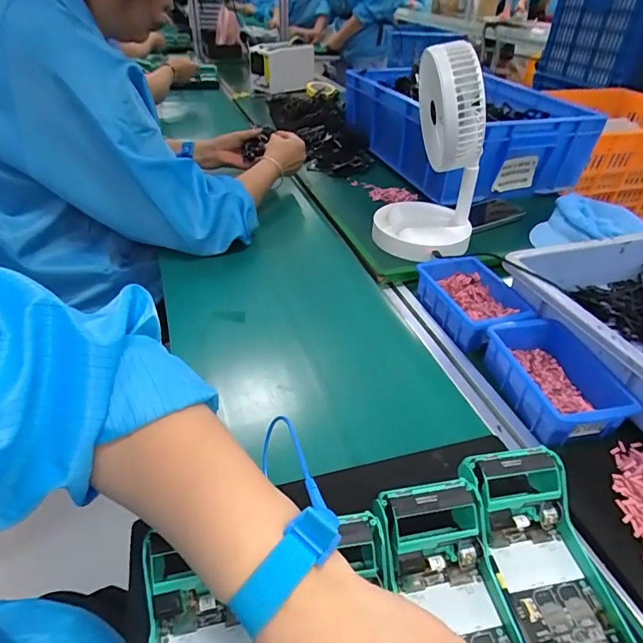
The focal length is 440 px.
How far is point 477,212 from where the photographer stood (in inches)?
33.14

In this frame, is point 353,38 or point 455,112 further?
point 353,38

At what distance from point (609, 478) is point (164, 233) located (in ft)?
2.104

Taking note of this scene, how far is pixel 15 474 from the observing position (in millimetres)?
241

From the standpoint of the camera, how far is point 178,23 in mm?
2042

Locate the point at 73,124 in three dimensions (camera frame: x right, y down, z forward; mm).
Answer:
(-317, -251, 565)

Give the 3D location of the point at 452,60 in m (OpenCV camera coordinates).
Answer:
(0.156, -0.311, 0.527)

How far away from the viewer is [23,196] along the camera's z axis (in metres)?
0.639

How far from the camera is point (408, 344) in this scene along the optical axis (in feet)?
3.072

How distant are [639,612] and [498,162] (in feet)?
2.210

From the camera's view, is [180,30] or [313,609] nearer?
[313,609]

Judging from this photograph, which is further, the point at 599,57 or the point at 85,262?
the point at 599,57

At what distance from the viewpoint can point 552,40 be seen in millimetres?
1487

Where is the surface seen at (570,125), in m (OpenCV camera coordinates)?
(0.426, -0.336, 0.758)

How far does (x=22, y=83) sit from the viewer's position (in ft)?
1.789

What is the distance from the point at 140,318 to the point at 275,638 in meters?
0.210

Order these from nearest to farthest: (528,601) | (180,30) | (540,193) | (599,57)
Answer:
(528,601) < (540,193) < (599,57) < (180,30)

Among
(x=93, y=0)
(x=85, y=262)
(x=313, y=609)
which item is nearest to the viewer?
(x=313, y=609)

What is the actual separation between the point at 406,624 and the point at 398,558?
0.087 metres

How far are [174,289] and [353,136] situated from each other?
603 millimetres

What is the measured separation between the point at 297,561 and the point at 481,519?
0.540 feet

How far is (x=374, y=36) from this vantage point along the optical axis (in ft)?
6.220

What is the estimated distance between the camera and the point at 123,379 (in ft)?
0.831
